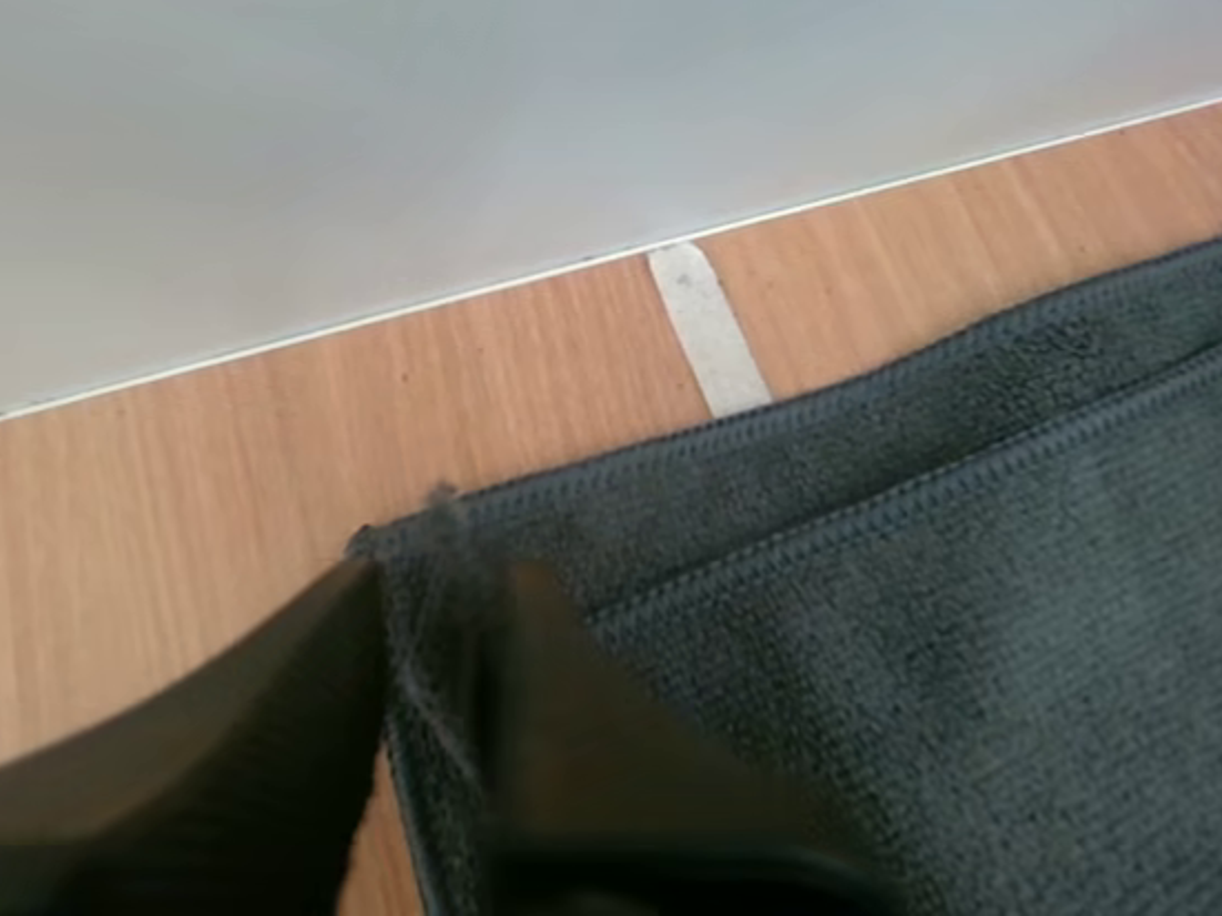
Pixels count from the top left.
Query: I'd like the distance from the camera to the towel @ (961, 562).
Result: Maybe 14 centimetres.
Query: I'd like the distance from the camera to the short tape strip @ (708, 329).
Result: Maybe 16 centimetres.
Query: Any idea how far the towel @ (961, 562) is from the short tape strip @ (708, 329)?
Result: I get 6 centimetres.
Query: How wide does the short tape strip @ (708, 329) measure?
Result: It measures about 1 centimetre.
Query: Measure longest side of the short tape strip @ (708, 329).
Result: 3 centimetres.
